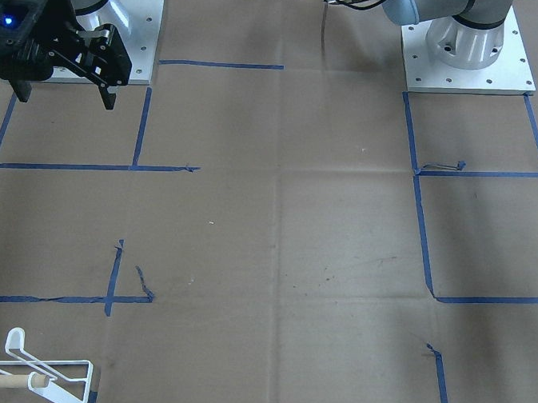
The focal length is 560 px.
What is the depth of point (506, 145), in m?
1.029
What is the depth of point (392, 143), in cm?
101.5
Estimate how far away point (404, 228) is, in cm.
92.9
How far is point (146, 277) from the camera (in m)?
0.864
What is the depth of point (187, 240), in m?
0.899
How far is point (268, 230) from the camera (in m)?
0.909
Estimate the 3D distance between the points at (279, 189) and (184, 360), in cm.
32.0
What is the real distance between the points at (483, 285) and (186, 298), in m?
0.465
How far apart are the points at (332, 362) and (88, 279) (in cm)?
39.6
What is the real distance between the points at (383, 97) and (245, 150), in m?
0.285
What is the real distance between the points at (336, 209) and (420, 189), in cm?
15.4
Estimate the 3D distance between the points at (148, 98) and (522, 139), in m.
0.701
